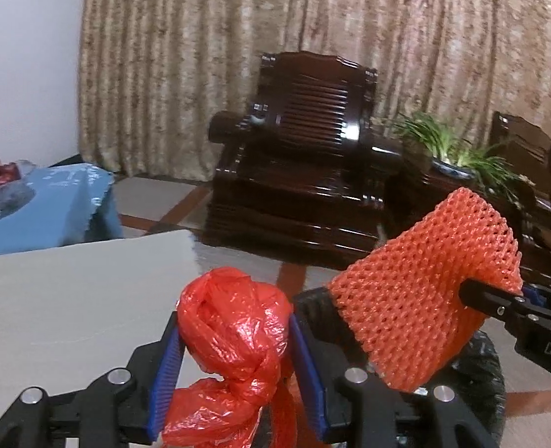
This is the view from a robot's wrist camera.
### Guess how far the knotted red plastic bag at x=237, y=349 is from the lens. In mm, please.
97 millimetres

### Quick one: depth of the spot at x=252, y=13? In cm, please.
162.3 centimetres

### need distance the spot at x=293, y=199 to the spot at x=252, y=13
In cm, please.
132.3 centimetres

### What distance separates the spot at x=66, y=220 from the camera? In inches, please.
22.4 inches

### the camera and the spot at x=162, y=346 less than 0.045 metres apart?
no

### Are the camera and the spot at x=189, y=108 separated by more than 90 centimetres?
yes

